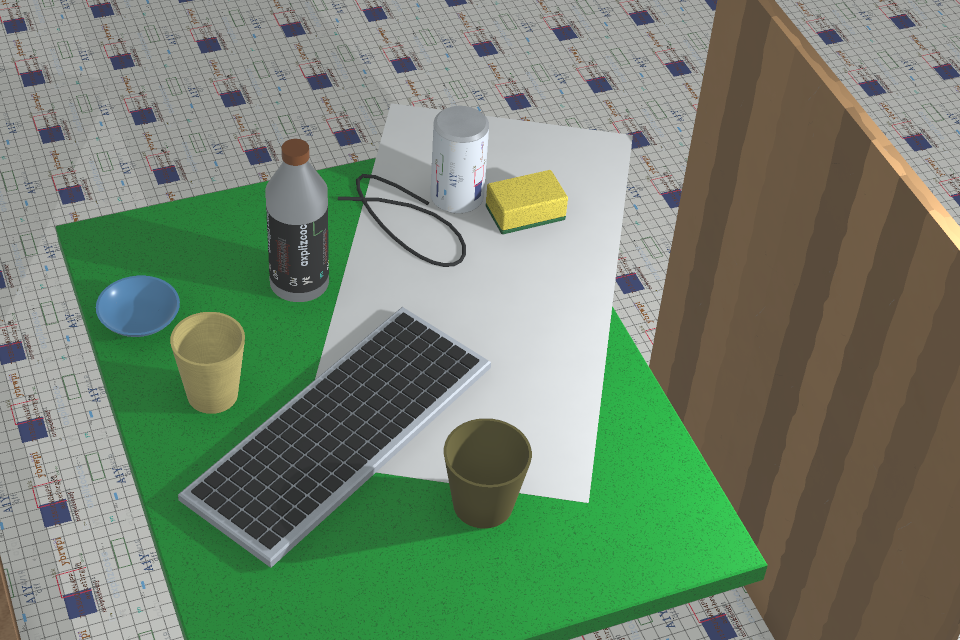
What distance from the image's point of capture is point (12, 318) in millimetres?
2872

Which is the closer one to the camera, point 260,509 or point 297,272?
point 260,509

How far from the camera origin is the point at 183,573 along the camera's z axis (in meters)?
1.733

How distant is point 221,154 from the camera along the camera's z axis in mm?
3180

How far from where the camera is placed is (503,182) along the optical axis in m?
2.103

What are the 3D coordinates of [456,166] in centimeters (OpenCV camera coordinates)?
(-2.8, -18.2, 205.6)

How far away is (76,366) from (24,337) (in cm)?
11.1

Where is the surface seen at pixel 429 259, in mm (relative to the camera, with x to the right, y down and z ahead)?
(-60, -72, 2052)

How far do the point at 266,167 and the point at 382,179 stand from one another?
105.8 cm

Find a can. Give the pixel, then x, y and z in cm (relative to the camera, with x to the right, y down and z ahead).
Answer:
[459,159], at (-2.4, -19.0, 204.7)

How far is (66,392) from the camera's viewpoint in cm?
276.8

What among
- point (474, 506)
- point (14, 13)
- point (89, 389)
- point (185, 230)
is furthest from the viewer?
point (14, 13)

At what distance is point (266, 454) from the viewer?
1821 mm

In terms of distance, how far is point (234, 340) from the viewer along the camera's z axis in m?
1.864

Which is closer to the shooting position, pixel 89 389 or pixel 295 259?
pixel 295 259

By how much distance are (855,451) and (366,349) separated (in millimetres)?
647

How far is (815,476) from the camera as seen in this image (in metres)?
2.273

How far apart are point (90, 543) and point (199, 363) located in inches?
34.04
